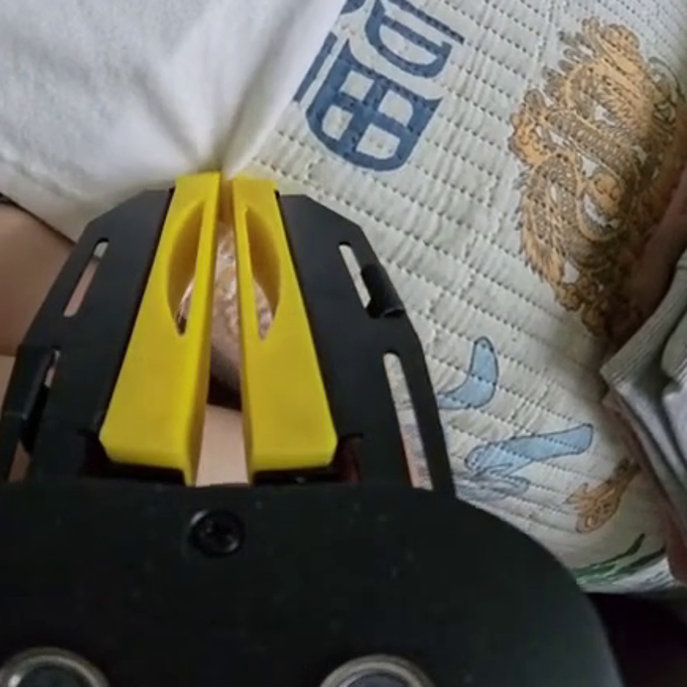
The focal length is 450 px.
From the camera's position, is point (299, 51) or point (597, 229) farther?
point (597, 229)

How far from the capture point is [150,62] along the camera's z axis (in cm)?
19.2

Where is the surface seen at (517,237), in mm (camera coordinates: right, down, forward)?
(120, -64, 295)

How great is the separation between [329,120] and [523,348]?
0.676 ft

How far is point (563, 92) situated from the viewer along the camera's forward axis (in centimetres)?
29.1

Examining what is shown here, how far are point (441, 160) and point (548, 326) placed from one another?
14.5cm

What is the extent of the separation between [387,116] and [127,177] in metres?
0.163

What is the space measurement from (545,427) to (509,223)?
0.537 ft

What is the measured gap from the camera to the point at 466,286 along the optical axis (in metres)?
0.294

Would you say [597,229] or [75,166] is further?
[597,229]

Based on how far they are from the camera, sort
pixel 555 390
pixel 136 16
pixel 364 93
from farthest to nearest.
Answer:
pixel 555 390 > pixel 364 93 > pixel 136 16

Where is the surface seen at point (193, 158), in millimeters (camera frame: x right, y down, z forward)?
(-80, -99, 219)

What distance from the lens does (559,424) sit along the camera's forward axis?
1.163 feet

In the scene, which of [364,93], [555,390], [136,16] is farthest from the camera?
[555,390]

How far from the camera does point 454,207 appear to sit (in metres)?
0.278

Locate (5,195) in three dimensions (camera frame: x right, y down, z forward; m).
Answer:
(-0.201, -0.079, 0.206)

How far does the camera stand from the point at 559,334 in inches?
12.96

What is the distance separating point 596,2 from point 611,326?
0.269 meters

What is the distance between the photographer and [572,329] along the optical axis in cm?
33.3

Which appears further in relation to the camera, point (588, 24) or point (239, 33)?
point (588, 24)

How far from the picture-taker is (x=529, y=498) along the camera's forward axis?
1.250 ft

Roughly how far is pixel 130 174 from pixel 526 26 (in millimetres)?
305

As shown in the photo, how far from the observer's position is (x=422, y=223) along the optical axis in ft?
0.900
